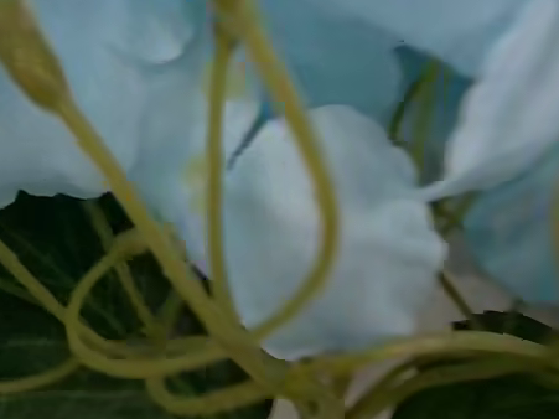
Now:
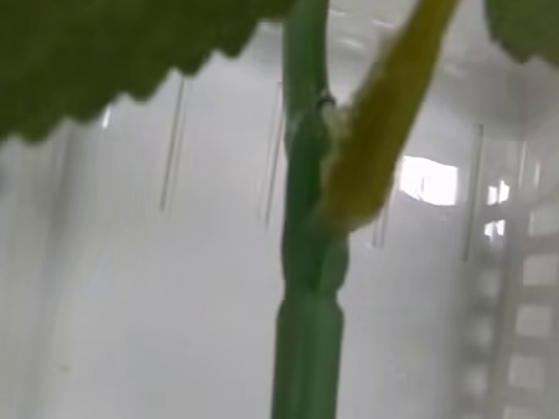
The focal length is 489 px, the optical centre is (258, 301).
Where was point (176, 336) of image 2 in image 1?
out of view
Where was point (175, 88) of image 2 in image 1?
out of view
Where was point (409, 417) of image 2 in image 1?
out of view
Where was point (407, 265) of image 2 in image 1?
out of view
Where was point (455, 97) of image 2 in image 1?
out of view
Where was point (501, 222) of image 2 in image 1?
out of view
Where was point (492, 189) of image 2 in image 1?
out of view
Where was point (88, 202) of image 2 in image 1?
out of view
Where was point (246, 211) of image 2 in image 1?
out of view
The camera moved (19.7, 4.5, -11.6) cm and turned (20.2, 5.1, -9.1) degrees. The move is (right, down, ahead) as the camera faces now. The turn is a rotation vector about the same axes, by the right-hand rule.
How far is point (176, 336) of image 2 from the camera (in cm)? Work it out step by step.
Match in image 1: out of view, so can't triangulate
Depth by eye: about 23.7 cm
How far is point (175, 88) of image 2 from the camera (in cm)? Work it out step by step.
Match in image 1: out of view, so can't triangulate
Depth by eye: about 24.0 cm
